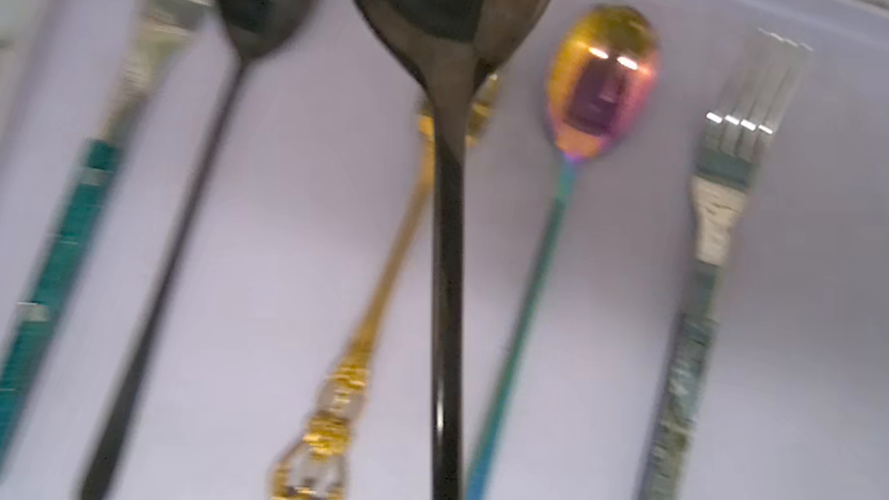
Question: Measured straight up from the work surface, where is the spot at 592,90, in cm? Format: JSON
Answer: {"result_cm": 2.0}

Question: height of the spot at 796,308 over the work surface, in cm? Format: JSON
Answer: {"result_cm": 0.0}

